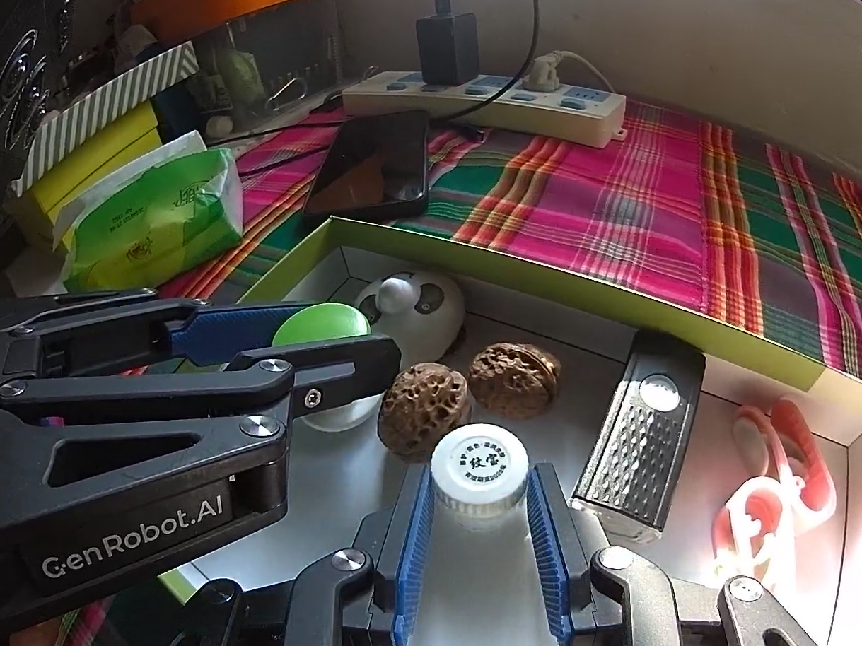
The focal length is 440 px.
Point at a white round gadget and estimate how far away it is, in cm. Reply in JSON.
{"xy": [480, 462], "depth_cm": 11.5}
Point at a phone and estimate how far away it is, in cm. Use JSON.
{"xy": [374, 169], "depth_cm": 25.1}
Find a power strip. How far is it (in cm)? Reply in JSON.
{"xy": [578, 114], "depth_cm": 26.7}
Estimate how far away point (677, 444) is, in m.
0.11
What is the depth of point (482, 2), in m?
0.35
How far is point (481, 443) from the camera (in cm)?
11.8
